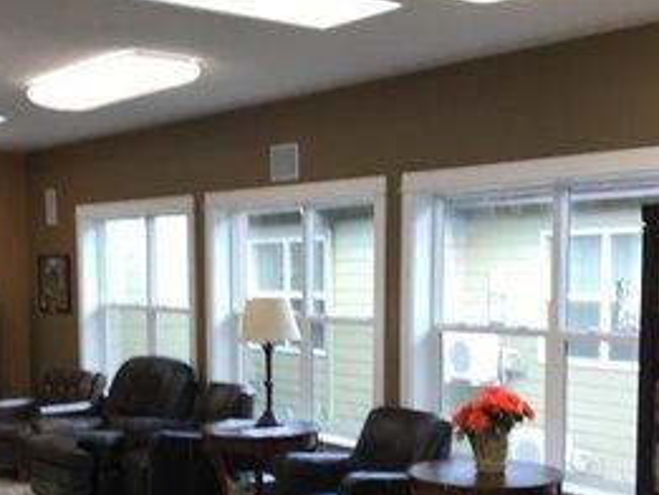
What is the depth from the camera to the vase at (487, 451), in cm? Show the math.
Edges: (489, 431), (489, 477)
True size parallel to the image plane ≈ 19.9 cm
Apparent size = 477 - 431 = 46 px
Focal length ≈ 1120 px
Depth = focal length * true size / apparent size = 1120 * 19.9 / 46 = 484.5 cm
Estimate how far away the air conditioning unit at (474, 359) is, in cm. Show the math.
Edges: (442, 358), (500, 358)
True size parallel to the image plane ≈ 30.6 cm
Apparent size = 500 - 442 = 58 px
Depth = focal length * true size / apparent size = 1120 * 30.6 / 58 = 590.9 cm
